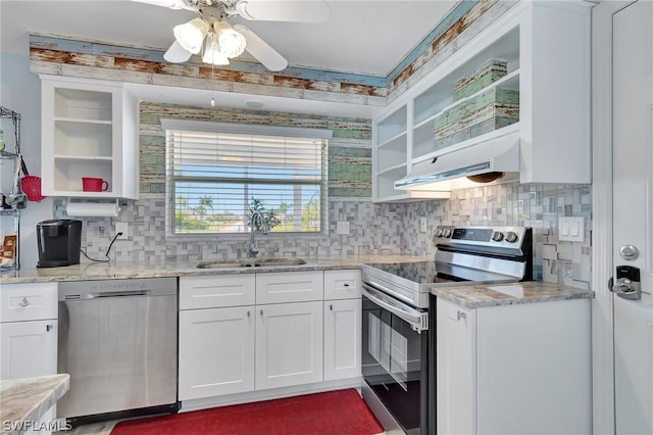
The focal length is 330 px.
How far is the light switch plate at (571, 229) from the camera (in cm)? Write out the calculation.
Opposite edges: (558, 229), (585, 229)
Actual size ≈ 12.7 cm
Apparent size = 585 - 558 = 27 px
Distance from the camera = focal length · actual size / apparent size = 330 · 12.7 / 27 = 155.2 cm
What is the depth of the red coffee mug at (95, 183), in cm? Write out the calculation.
Opposite edges: (82, 184), (108, 184)
Actual size ≈ 18.6 cm
Apparent size = 108 - 82 = 26 px
Distance from the camera = focal length · actual size / apparent size = 330 · 18.6 / 26 = 236.1 cm
